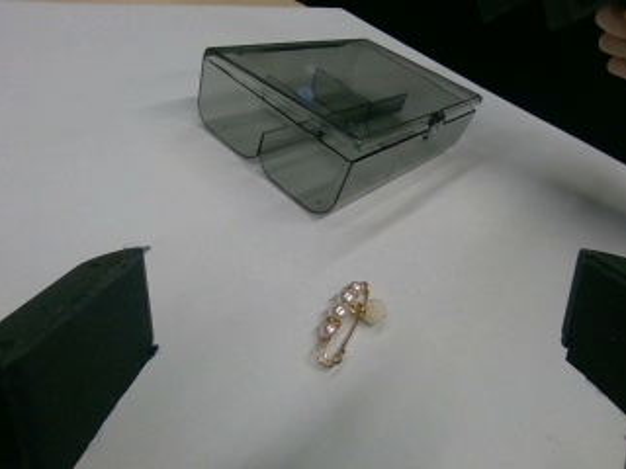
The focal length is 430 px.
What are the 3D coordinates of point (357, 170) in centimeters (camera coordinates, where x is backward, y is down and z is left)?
(-24.0, -3.6, -2.5)

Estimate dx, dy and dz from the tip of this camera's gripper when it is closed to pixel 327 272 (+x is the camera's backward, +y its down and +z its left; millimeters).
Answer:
(-109, 13, 3)

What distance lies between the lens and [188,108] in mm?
299

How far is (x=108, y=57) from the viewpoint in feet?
1.048

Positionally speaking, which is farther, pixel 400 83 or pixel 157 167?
pixel 400 83

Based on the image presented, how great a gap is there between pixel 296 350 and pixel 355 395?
0.101ft

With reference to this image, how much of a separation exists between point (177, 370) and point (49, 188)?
0.383 feet

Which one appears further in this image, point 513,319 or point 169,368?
point 513,319

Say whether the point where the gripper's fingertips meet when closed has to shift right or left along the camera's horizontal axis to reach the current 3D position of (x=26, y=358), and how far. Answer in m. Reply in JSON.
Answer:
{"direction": "left", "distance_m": 0.047}

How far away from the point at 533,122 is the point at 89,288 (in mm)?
562

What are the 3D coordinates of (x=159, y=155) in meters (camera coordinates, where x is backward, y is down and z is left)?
(-0.251, -0.047, 0.090)

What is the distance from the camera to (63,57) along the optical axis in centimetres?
30.2

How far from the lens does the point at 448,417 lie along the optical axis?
181mm

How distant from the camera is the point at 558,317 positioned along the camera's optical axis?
25.3 centimetres

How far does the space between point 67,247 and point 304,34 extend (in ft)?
1.317

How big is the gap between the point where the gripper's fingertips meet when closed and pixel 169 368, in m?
0.092

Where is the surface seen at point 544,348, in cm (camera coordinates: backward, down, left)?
(-23.0, 6.3, -12.7)

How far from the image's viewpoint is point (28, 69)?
0.278 m

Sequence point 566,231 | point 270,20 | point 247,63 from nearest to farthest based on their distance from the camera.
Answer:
point 247,63 < point 566,231 < point 270,20

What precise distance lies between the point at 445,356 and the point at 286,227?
0.349 ft

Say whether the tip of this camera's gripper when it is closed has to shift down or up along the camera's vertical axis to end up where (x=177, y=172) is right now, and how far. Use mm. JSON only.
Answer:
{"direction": "up", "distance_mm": 43}

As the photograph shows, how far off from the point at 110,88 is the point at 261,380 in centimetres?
23.0

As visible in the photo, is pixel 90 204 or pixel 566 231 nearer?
pixel 90 204

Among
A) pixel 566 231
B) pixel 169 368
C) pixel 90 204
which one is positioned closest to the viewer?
pixel 169 368

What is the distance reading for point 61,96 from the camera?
267mm

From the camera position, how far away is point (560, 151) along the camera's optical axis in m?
0.468

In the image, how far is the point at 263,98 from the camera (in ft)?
0.808
